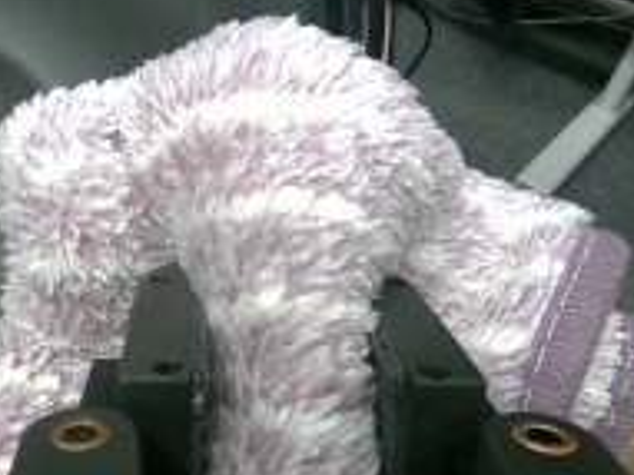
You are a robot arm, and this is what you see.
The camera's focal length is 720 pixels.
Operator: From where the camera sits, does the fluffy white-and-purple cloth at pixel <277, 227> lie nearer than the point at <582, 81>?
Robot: Yes.
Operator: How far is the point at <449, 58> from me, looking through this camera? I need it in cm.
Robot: 169.9
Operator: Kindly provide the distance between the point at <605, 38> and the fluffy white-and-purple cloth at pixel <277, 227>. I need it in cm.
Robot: 191.5
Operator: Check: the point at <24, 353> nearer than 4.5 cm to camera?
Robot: No.
